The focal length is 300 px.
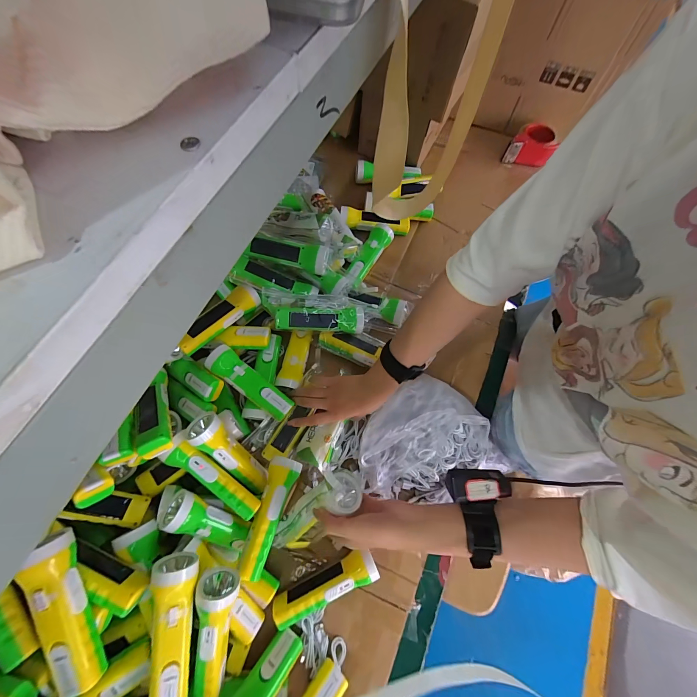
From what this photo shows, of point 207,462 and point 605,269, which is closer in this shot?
point 605,269

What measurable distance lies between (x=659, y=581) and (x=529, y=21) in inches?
40.90

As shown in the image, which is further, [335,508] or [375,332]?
[375,332]

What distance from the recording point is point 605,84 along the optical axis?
0.729m

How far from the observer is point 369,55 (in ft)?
0.677

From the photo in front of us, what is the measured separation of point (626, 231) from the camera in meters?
0.212

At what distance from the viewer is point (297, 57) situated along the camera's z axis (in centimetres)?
14.0

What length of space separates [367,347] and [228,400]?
0.285 meters

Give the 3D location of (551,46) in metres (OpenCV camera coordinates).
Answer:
(0.475, -0.707, 0.711)

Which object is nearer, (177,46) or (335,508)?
(177,46)

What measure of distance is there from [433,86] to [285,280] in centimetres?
45.8

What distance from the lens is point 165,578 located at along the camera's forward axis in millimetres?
368

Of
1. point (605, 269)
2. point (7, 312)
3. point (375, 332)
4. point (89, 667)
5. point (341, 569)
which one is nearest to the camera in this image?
point (7, 312)

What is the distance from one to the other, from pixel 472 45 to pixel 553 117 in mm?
454

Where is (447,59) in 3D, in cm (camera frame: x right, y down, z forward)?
(17.5, -51.2, 53.7)

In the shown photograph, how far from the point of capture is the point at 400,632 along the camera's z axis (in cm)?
49.2

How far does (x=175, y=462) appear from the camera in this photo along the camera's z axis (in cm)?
45.3

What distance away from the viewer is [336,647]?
47.7cm

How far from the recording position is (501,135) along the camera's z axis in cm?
84.1

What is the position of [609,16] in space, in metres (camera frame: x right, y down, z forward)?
(0.566, -0.721, 0.660)

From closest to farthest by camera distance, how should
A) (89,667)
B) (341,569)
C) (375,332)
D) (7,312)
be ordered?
(7,312)
(89,667)
(341,569)
(375,332)

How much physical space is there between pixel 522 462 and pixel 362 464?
30.6cm

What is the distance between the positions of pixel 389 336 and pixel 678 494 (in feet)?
1.535
